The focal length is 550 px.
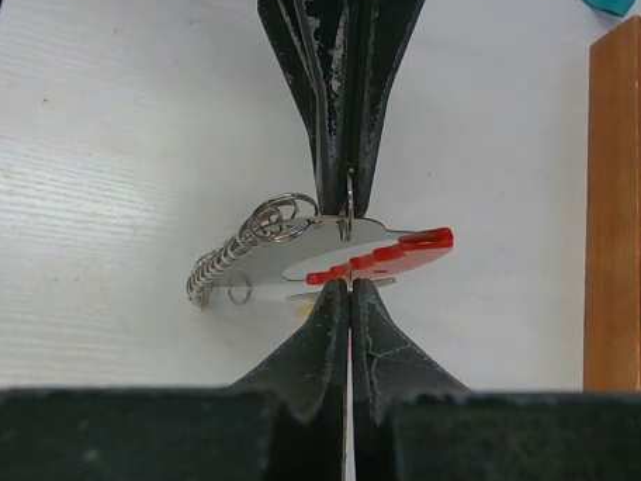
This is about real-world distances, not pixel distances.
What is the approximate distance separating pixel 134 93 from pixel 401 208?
174 mm

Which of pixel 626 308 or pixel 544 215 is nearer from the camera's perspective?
pixel 626 308

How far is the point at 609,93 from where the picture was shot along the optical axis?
1.323 feet

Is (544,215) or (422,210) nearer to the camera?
(422,210)

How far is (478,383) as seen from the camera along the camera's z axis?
0.344m

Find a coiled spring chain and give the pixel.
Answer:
(221, 265)

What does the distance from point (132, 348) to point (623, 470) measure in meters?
0.288

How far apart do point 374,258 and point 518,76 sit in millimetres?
269

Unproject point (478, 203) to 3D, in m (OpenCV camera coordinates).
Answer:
(0.109, -0.026, 0.372)

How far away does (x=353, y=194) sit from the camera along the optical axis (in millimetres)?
157

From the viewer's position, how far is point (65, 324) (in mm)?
285

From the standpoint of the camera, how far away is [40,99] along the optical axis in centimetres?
30.3

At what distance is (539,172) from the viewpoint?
0.393 metres

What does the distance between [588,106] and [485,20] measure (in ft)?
0.355

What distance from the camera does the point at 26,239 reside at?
0.287m

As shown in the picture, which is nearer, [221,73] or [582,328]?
[221,73]

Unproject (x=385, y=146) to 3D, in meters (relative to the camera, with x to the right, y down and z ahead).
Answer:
(0.044, -0.062, 0.359)

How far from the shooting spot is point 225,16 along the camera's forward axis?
0.344m

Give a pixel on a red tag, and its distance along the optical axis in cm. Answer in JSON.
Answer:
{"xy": [394, 256], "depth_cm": 20.5}
